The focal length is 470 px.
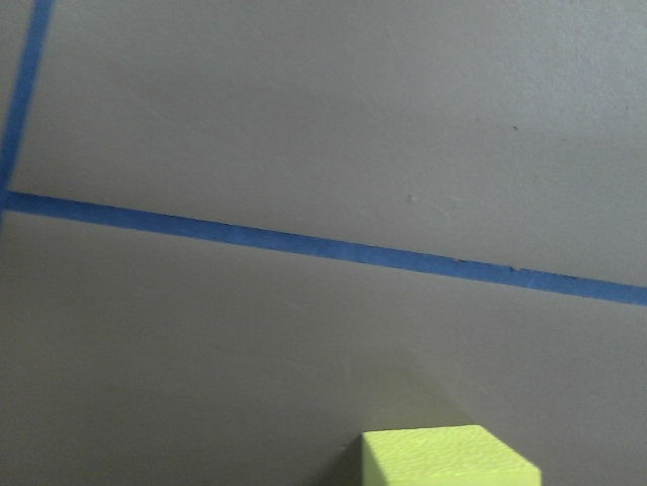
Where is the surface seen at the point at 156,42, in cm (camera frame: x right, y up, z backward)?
(-8.9, 10.8, -24.8)

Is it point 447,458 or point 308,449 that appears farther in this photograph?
point 308,449

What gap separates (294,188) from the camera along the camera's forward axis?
0.810 feet

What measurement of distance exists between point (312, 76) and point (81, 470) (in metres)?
0.229

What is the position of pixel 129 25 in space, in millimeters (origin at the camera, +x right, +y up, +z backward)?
(-103, 116, -248)

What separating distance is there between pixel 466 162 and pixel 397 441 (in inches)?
5.84

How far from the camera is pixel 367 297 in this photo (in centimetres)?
24.5

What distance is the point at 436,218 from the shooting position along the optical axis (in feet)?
0.825

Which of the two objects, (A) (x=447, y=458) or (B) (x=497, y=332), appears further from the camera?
(B) (x=497, y=332)

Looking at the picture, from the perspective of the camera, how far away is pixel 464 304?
0.249 m

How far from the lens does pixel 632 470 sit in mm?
247

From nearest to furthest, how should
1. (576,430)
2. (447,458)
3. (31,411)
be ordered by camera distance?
(447,458) < (31,411) < (576,430)

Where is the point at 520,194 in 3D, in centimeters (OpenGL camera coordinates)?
(10.7, 2.8, -25.7)

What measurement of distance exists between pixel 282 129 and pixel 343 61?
0.166 ft

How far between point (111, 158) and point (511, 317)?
0.735ft

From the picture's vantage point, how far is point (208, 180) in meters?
0.244

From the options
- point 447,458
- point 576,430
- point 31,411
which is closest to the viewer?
point 447,458

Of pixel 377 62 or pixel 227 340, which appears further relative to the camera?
pixel 377 62

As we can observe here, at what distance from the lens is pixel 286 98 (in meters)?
0.251

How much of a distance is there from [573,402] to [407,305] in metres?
0.102

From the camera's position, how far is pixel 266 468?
23.2 cm

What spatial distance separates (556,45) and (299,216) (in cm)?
17.7

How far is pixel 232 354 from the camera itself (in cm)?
23.6
